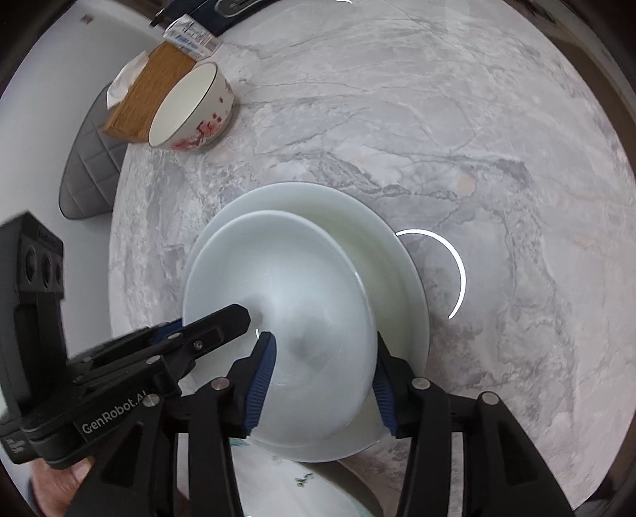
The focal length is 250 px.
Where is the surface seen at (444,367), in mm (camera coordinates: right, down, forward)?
(82, 60, 136)

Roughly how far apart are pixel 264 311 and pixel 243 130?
7.59 inches

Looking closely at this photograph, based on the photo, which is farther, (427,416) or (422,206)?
(422,206)

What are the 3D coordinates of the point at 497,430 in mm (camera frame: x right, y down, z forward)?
(53, 46, 47)

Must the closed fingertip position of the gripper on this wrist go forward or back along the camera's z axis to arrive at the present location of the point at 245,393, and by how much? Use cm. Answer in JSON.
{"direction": "back", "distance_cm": 5.7}

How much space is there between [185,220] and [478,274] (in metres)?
0.28

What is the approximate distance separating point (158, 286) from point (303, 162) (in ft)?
0.74

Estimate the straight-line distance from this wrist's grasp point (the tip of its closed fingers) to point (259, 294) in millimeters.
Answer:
44

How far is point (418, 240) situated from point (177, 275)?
0.24 metres

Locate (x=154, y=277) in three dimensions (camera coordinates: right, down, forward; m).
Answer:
(-0.212, 0.002, 0.262)

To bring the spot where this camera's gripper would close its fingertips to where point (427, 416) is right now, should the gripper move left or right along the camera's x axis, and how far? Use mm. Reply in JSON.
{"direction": "right", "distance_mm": 31}

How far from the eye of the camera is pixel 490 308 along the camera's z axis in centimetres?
12.7

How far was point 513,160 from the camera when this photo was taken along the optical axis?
0.389ft

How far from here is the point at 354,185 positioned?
16.5cm

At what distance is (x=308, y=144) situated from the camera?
182 mm

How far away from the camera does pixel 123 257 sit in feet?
1.02

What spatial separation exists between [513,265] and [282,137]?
0.687 ft

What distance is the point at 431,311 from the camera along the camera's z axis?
0.14 m

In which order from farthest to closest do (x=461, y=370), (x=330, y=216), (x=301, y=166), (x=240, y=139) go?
(x=240, y=139) > (x=301, y=166) > (x=461, y=370) > (x=330, y=216)

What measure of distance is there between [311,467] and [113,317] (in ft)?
1.42

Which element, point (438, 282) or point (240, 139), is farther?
point (240, 139)

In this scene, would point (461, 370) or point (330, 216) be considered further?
point (461, 370)

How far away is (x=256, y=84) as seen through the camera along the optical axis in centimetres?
21.3

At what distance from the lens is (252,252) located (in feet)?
0.39

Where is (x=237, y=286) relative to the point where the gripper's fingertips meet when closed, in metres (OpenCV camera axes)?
(-0.048, -0.030, 0.004)

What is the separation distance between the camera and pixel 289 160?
0.615ft

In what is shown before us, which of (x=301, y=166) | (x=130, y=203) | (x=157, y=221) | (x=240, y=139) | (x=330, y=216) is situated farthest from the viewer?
(x=130, y=203)
